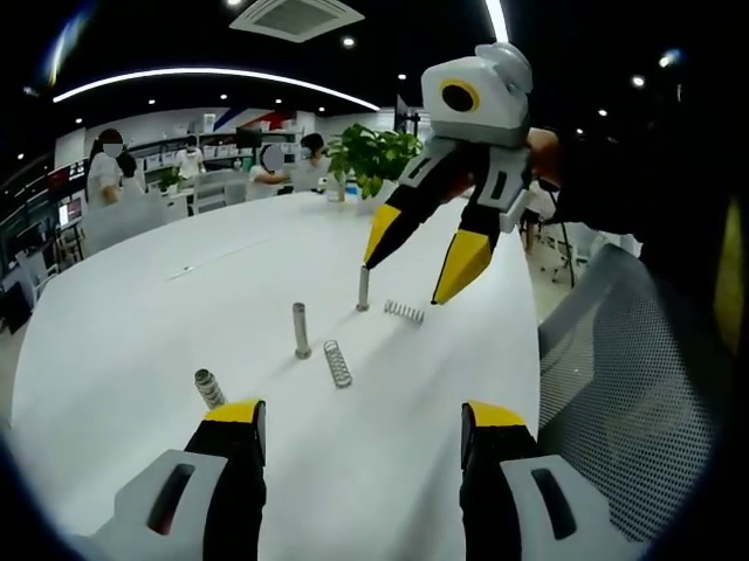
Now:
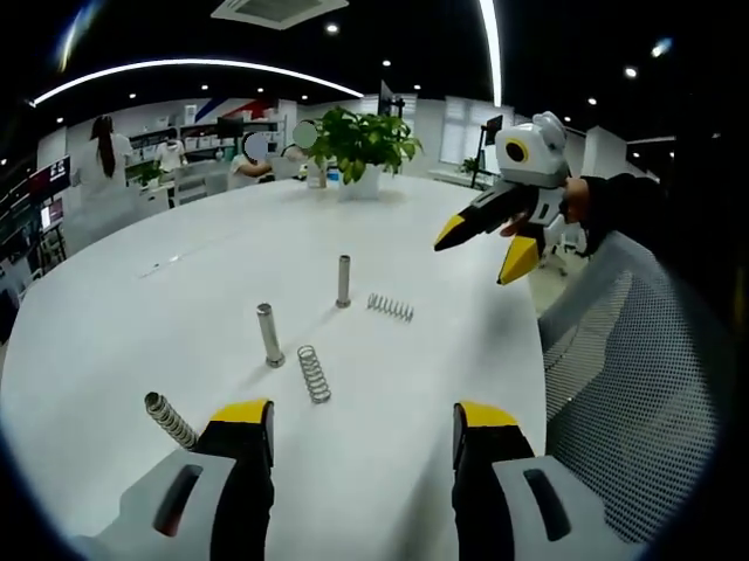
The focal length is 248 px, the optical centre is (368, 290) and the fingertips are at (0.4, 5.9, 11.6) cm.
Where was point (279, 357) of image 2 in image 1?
[307, 350]
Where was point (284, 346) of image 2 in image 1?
[311, 342]
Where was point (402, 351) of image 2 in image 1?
[414, 350]
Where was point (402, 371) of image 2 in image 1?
[413, 366]
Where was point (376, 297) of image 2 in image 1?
[391, 303]
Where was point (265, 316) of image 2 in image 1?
[299, 312]
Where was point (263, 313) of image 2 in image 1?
[298, 310]
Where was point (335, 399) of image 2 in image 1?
[355, 390]
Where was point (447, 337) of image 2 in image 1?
[454, 339]
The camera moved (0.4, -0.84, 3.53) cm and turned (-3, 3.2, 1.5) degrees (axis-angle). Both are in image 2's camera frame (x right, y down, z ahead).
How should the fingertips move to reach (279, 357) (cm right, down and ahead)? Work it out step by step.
Same point in image 1: (307, 350)
Lens distortion: too large to triangulate
Depth: about 19.5 cm
Right of the camera: about -7.6 cm
Down from the camera: about 5.6 cm
Offset = (right, down, depth) - fingertips = (-7.6, 5.6, 19.5) - (0.4, 5.9, 11.6) = (-8.0, -0.3, 7.9) cm
Would closing now pinch that exact spot? no
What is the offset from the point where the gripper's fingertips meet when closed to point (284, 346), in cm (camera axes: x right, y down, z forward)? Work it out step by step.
Same point in image 1: (311, 342)
Lens distortion: too large to triangulate
Depth: about 21.7 cm
Right of the camera: about -7.8 cm
Down from the camera: about 5.2 cm
Offset = (right, down, depth) - fingertips = (-7.8, 5.2, 21.7) - (0.4, 5.9, 11.6) = (-8.2, -0.7, 10.1) cm
Would closing now pinch that exact spot? no
